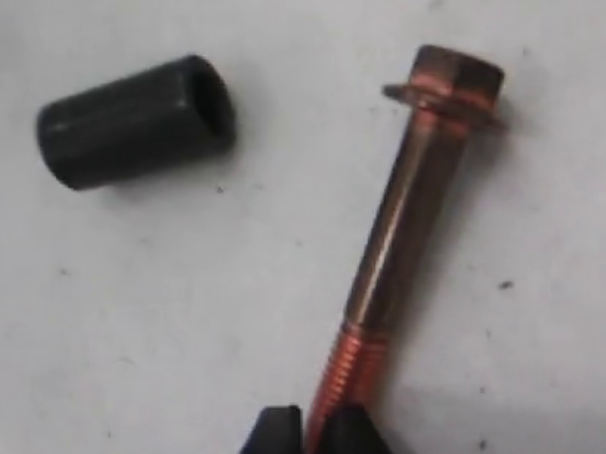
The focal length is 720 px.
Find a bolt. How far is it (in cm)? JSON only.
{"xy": [454, 87], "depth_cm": 10.3}
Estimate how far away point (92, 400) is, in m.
0.15
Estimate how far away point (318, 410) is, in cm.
12.0
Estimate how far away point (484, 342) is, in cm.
12.1
